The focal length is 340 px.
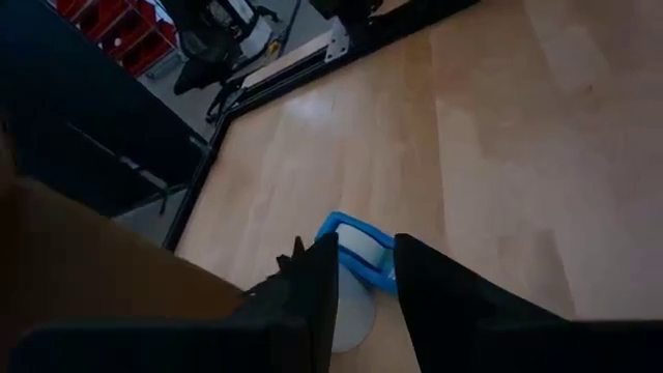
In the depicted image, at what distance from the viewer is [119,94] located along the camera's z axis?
5.765 feet

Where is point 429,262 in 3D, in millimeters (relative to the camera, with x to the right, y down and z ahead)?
(23, 18, 82)

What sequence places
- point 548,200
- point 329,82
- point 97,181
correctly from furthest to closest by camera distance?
point 97,181
point 329,82
point 548,200

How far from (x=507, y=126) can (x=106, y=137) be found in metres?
2.414

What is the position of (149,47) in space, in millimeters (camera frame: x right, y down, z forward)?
(-2299, -1779, 4146)

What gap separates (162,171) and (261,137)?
198.2 cm

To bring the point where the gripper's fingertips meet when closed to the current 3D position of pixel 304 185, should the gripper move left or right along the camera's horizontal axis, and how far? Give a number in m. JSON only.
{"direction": "left", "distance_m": 0.054}

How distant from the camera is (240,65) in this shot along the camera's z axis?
3.123 metres

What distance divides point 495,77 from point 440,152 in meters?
0.122

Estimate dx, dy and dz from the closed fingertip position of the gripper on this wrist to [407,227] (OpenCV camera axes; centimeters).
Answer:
(6.8, 2.1, 24.5)

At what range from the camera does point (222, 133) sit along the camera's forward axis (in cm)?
76.5

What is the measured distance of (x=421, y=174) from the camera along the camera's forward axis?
38.6 centimetres

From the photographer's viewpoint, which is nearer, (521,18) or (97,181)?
(521,18)

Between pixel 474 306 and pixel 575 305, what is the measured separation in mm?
238

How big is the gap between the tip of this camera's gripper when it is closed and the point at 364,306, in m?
0.219

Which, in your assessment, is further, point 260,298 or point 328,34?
point 328,34

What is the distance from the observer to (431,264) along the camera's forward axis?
0.081 m

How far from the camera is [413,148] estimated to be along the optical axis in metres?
0.416

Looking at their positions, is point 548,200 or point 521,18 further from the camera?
point 521,18

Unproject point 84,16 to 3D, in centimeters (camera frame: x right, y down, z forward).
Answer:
(-291.0, -202.6, 387.1)

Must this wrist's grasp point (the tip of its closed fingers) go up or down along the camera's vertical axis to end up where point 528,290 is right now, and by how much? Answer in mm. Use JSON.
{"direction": "down", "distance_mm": 59}

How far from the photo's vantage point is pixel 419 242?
9.7cm

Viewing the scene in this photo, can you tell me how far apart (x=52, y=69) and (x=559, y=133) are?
2.252 meters

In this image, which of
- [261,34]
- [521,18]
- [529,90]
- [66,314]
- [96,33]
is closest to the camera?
[66,314]

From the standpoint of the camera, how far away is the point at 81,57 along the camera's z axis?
5.279 feet

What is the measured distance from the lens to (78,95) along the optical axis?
1.841 metres

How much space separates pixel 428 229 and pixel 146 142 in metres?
2.166
